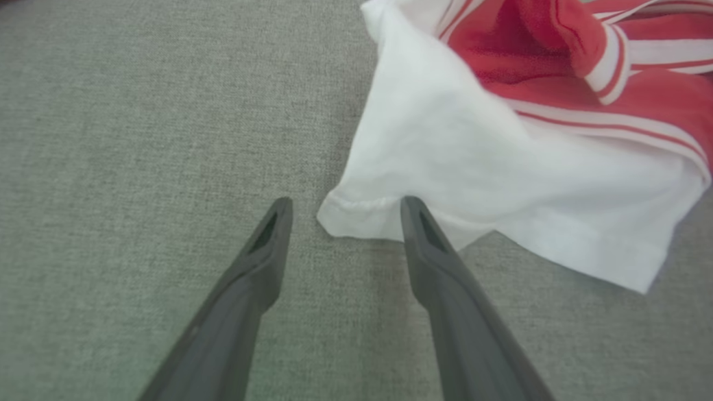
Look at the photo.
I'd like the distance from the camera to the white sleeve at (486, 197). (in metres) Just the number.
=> 0.113
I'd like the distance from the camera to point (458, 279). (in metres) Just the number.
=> 0.077
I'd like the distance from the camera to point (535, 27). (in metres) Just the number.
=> 0.121
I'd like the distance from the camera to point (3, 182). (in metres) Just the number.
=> 0.109
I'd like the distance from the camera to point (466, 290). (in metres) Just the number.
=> 0.075
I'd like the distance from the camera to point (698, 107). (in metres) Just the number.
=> 0.140
